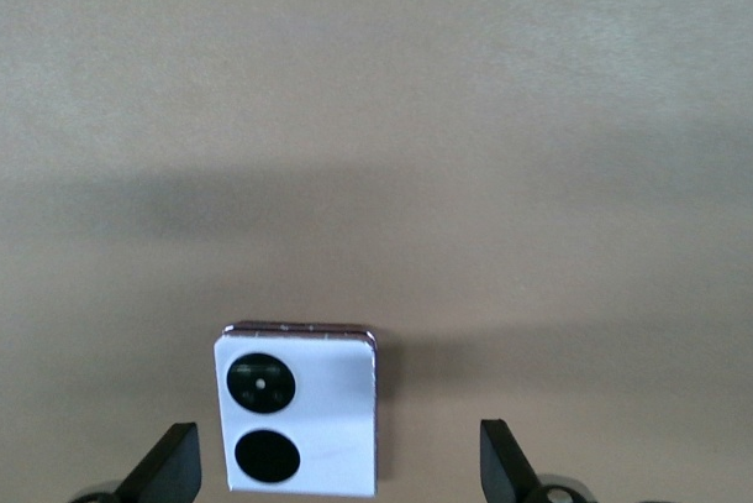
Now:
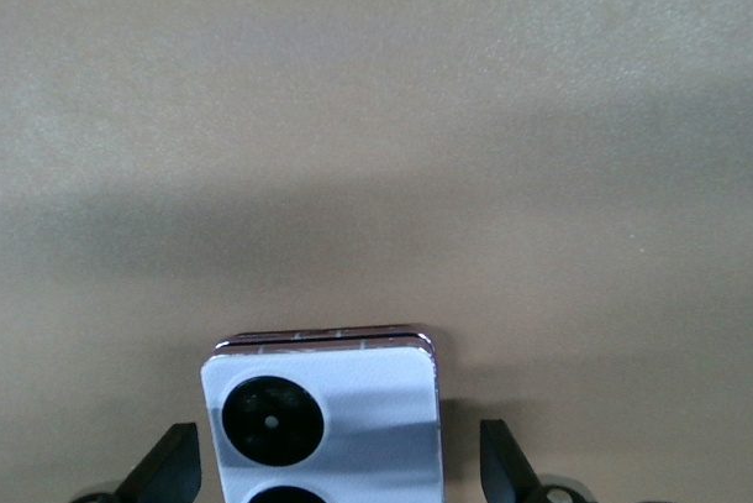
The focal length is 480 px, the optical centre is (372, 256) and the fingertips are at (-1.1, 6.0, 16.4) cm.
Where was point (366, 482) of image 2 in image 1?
[321, 433]
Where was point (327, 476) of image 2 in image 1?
[295, 426]
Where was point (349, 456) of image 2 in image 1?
[311, 415]
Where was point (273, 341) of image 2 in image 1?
[265, 329]
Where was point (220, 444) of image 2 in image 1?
[223, 396]
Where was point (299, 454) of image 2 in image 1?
[277, 406]
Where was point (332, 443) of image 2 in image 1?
[300, 404]
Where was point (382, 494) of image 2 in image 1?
[332, 441]
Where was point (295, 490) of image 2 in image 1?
[273, 433]
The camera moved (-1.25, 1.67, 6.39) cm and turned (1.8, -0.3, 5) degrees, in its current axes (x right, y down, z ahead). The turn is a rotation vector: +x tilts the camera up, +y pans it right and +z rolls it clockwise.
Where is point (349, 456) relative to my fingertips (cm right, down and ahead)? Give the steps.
Same point in image 1: (311, 415)
Lens distortion: small
Without the rotation = (311, 415) rotated by (-1.8, 0.3, -5) degrees = (328, 436)
Parallax in x = 328 - 349 = -21 px
Pixels from centre = 328 - 372 = -44 px
Depth = (focal length * move right - pixels from centre * move ahead) / parallax = (480 * (-1.25) - (-44) * 6.39) / (-21) = (-600 - (-281.16)) / (-21) = -318.84 / (-21) = 15.2 cm
Right of the camera = (x - centre x) * depth / focal length = (349 - 372) * 15.2 / 480 = -0.7 cm
Down from the camera = (y - centre y) * depth / focal length = (456 - 256) * 15.2 / 480 = 6.3 cm
Offset = (right, down, depth) - fingertips = (-0.7, 6.3, 15.2) - (-1.1, 6.0, 16.4) = (0.4, 0.3, -1.2) cm
Between the fingers? yes
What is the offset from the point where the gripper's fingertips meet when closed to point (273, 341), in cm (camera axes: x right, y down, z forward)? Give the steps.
Same point in image 1: (265, 329)
Lens distortion: small
Without the rotation = (265, 329) rotated by (-1.8, 0.3, -5) degrees = (274, 353)
Parallax in y = 353 - 341 = 12 px
Pixels from centre = 353 - 256 = 97 px
Depth = (focal length * move down - pixels from centre * move ahead) / parallax = (480 * 1.67 - 97 * 6.39) / 12 = (801.6 - 619.83) / 12 = 181.77 / 12 = 15.1 cm
Right of the camera = (x - centre x) * depth / focal length = (273 - 372) * 15.1 / 480 = -3.1 cm
Down from the camera = (y - centre y) * depth / focal length = (341 - 256) * 15.1 / 480 = 2.7 cm
Offset = (right, down, depth) - fingertips = (-3.1, 2.7, 15.1) - (-1.1, 6.0, 16.4) = (-2.0, -3.3, -1.3) cm
Between the fingers? no
